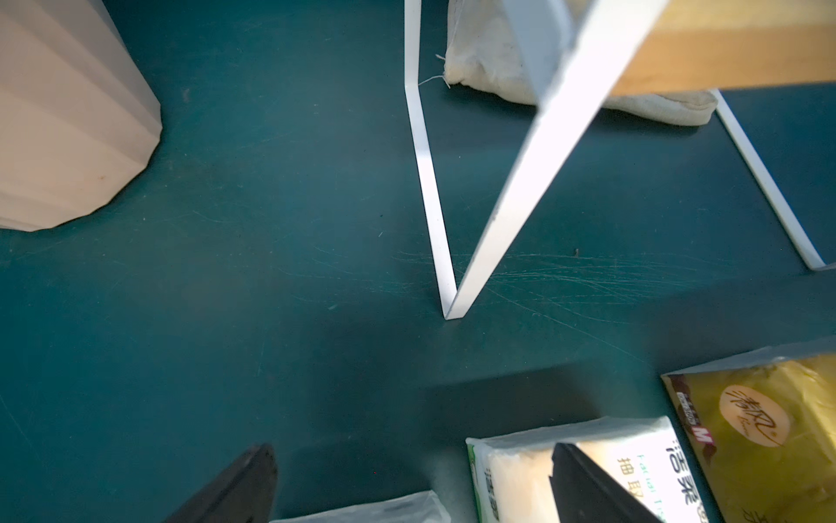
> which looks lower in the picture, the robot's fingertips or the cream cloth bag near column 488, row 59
the robot's fingertips
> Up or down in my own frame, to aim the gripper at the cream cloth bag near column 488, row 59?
up
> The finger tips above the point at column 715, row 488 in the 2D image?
yes
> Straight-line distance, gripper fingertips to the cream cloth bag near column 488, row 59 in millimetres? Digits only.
266
